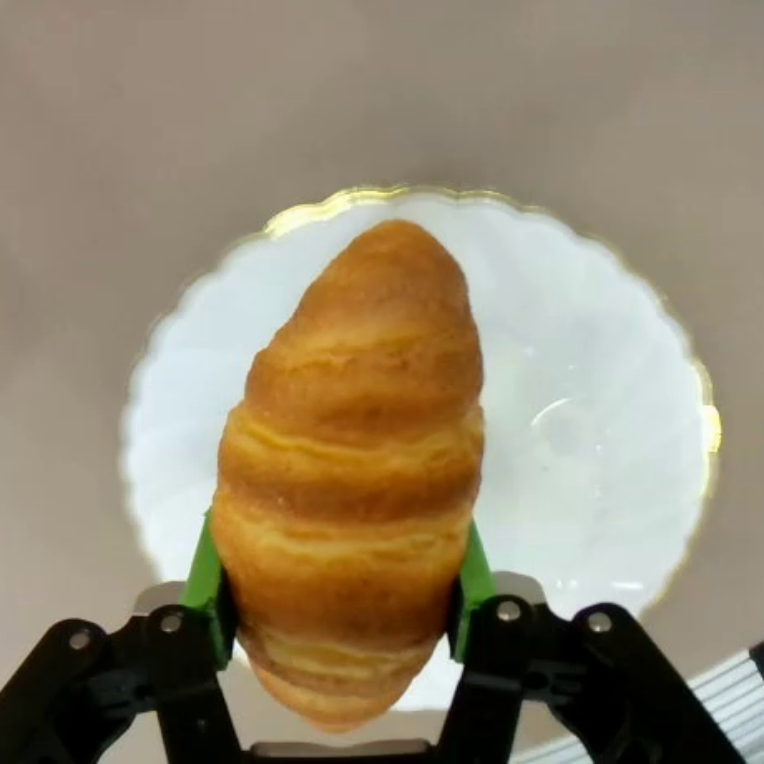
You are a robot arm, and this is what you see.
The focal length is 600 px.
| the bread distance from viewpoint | 10.6 centimetres |
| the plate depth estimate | 18.9 centimetres |
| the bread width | 5.1 centimetres |
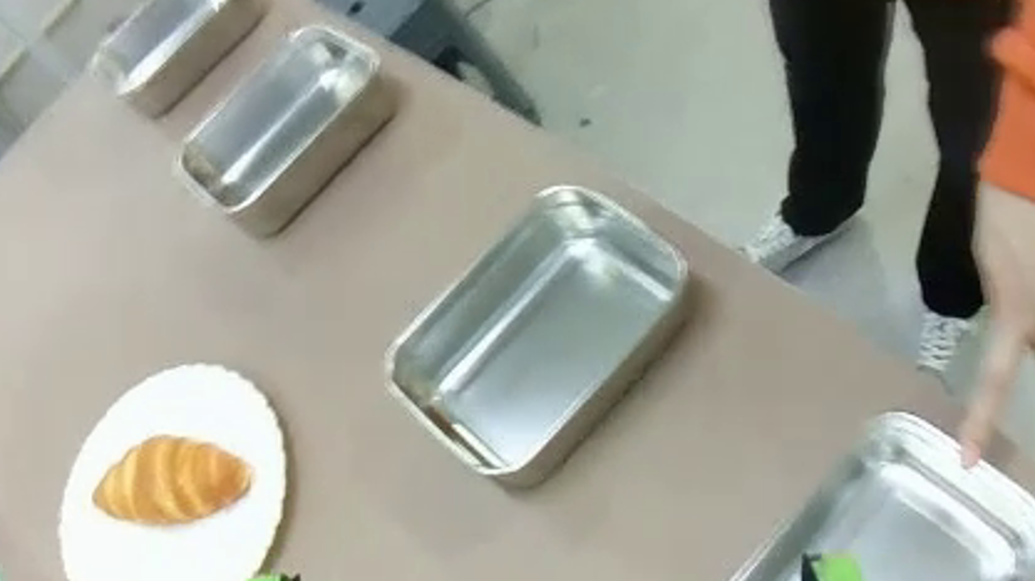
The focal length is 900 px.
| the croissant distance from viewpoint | 60.9 centimetres |
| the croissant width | 6.5 centimetres |
